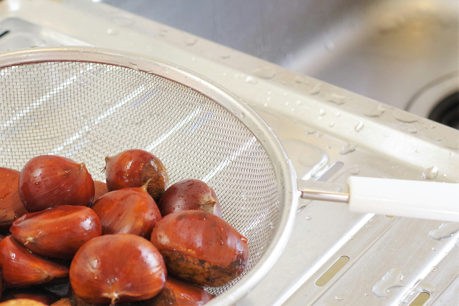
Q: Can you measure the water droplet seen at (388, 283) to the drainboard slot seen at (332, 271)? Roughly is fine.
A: 1 in
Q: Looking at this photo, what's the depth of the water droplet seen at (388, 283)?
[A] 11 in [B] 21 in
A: A
